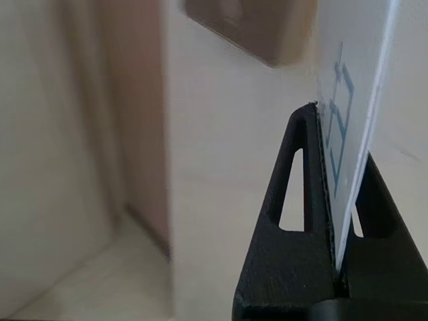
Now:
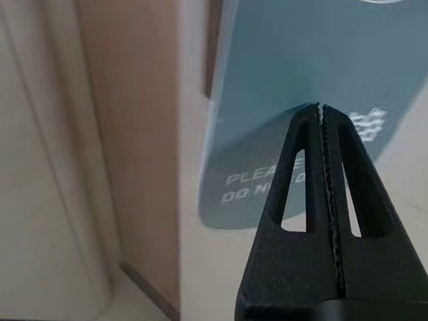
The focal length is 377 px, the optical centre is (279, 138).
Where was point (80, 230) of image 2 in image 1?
[79, 169]
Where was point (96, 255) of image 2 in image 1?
[96, 195]
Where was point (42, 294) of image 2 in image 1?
[43, 227]
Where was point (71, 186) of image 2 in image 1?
[70, 124]
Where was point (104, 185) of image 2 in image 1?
[105, 126]
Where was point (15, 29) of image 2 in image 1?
out of view
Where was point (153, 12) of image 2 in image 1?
out of view
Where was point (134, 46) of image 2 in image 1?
out of view
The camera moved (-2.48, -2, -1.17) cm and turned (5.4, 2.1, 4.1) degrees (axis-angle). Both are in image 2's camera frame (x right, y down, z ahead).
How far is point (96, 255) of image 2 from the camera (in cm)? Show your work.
Match in image 1: (96, 195)
Lens distortion: small
Without the rotation = (96, 195) rotated by (-5.4, -2.1, -4.1) degrees = (81, 247)
Parallax in x = 81 - 96 = -15 px
Pixels from centre = 81 - 279 = -198 px
Depth = (focal length * move right - pixels from centre * move ahead) / parallax = (377 * (-2.48) - (-198) * (-1.17)) / (-15) = (-934.96 - 231.66) / (-15) = -1166.62 / (-15) = 77.8 cm
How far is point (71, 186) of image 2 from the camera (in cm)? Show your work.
Match in image 1: (70, 124)
Lens distortion: small
Without the rotation = (70, 124) rotated by (-5.4, -2.1, -4.1) degrees = (52, 175)
Parallax in x = 52 - 71 = -19 px
Pixels from centre = 52 - 279 = -227 px
Depth = (focal length * move right - pixels from centre * move ahead) / parallax = (377 * (-2.48) - (-227) * (-1.17)) / (-19) = (-934.96 - 265.59) / (-19) = -1200.55 / (-19) = 63.2 cm
